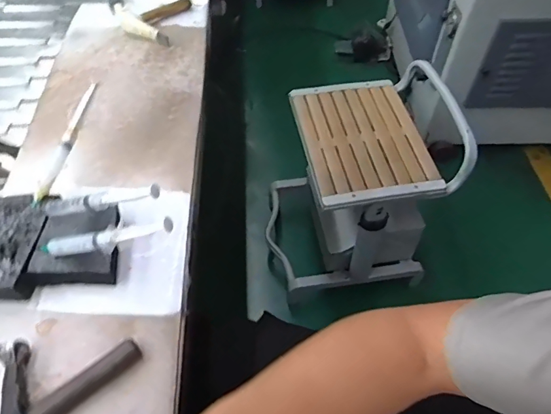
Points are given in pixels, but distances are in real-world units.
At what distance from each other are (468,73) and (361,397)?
123.3 centimetres

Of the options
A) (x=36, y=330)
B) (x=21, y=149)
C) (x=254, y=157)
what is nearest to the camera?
(x=36, y=330)

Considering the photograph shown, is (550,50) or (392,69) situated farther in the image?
(392,69)

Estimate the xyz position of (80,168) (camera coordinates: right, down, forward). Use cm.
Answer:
(-26.7, -5.4, 60.8)

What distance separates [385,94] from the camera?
1.134m

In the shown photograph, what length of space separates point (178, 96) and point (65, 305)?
36.4cm

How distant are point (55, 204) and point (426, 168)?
76.0 cm

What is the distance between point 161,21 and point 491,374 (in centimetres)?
82.6

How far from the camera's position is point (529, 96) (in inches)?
55.99

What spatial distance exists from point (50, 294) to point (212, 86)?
108.0 cm

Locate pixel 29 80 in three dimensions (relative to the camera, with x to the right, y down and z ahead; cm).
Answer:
(-45.6, -23.5, 82.2)

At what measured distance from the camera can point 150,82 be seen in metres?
0.724

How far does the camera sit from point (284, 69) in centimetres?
191.4

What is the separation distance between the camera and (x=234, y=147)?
1536mm

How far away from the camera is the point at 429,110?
5.002ft

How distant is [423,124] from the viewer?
1.595 metres

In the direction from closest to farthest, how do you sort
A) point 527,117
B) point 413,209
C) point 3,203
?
point 3,203
point 413,209
point 527,117

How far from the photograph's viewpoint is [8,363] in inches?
17.19

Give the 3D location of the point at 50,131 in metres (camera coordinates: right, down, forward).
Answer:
(-0.334, -0.113, 0.660)

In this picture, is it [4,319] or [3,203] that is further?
[3,203]

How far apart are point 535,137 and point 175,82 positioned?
4.586 feet

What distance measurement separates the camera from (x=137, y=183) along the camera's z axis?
0.598m
